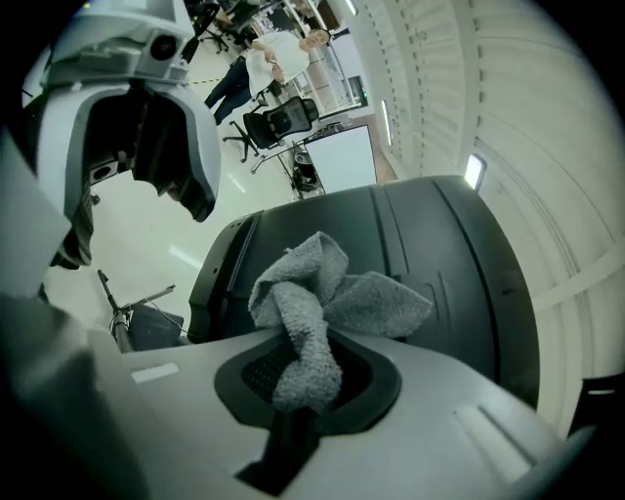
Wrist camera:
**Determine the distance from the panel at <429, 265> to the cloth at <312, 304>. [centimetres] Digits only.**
17.5

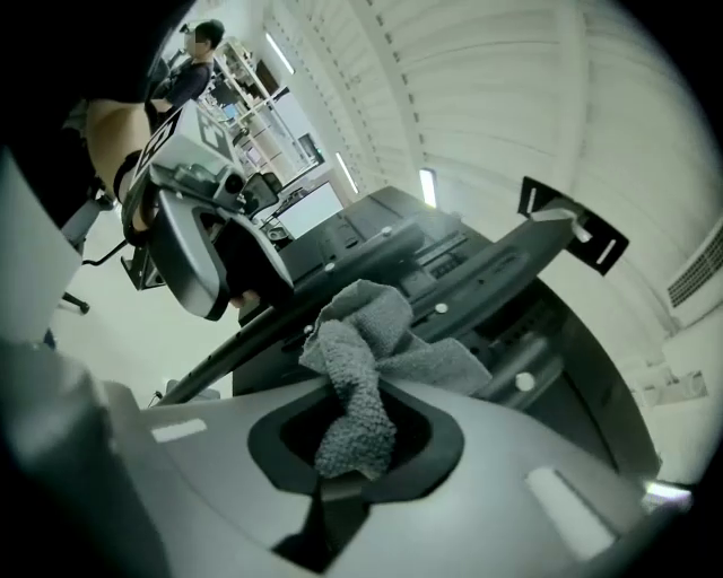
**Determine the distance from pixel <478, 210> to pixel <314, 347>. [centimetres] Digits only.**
223.2

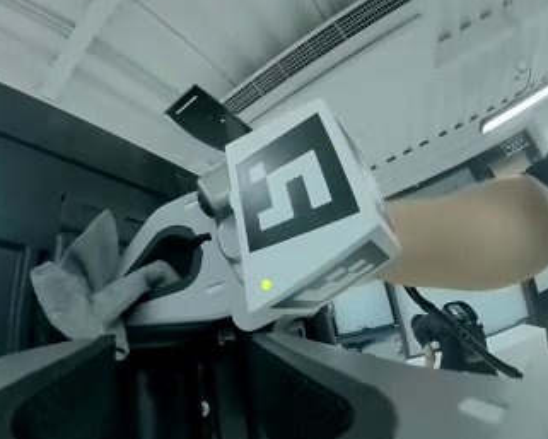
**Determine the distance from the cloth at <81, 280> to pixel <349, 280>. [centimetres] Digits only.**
17.1

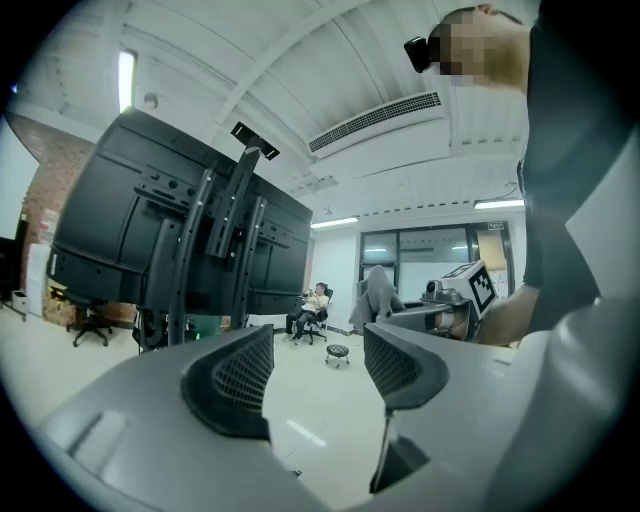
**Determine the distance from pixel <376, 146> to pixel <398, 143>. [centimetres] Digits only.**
23.0

